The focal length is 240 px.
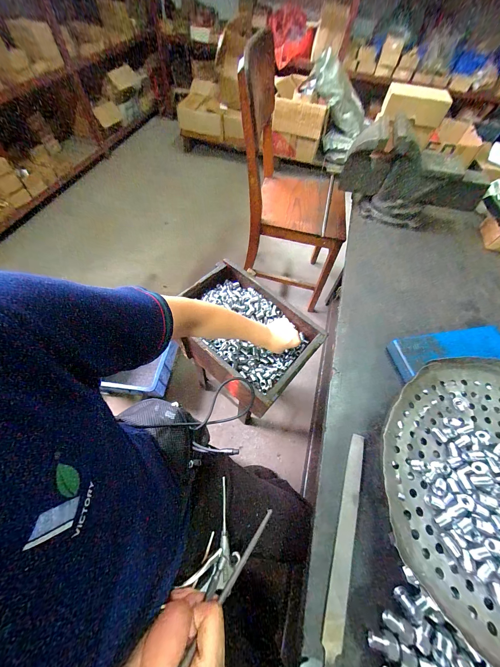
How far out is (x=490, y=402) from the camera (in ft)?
1.312

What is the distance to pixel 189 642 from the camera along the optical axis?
197 mm

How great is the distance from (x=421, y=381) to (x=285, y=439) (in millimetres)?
647

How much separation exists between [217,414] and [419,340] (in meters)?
0.738

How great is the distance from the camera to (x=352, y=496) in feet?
1.192

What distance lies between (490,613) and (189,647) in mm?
341

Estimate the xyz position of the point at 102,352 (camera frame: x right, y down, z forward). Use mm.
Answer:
(-177, 22, 286)

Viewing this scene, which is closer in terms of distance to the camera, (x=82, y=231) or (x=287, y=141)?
(x=82, y=231)

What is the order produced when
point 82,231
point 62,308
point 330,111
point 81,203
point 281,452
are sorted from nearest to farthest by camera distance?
point 62,308
point 281,452
point 81,203
point 82,231
point 330,111

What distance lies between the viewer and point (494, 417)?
1.279 ft

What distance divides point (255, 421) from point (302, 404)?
21.0cm

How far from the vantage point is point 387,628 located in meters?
0.288

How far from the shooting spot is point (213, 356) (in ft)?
1.726

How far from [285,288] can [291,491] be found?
2.967ft

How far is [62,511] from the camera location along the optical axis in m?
0.163

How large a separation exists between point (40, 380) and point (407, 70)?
2.935m

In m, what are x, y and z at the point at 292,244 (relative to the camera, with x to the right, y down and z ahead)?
(0.248, -0.518, 1.392)

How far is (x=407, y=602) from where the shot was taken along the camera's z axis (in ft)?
0.978

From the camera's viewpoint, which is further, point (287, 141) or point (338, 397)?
point (287, 141)

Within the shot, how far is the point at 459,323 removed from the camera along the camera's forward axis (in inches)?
21.56

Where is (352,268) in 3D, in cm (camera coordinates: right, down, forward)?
(26.5, -16.7, 61.3)

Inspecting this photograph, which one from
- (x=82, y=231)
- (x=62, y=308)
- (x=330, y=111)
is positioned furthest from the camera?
(x=330, y=111)

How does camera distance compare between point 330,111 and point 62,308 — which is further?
point 330,111
